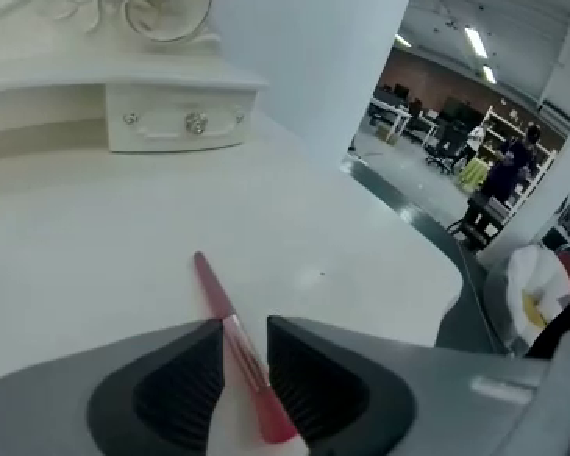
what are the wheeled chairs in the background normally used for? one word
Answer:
sitting
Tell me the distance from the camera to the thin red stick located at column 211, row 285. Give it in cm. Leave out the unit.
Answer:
14.2
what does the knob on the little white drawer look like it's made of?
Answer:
clear glass or crystal
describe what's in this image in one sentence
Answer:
A gripper is positioned over a pink makeup brush lying on a white vanity table with a small drawer, with an office-like room and a person in the background.
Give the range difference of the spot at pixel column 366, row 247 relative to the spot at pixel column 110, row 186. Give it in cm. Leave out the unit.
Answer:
6.6
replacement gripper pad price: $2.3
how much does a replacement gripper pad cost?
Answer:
$2.3
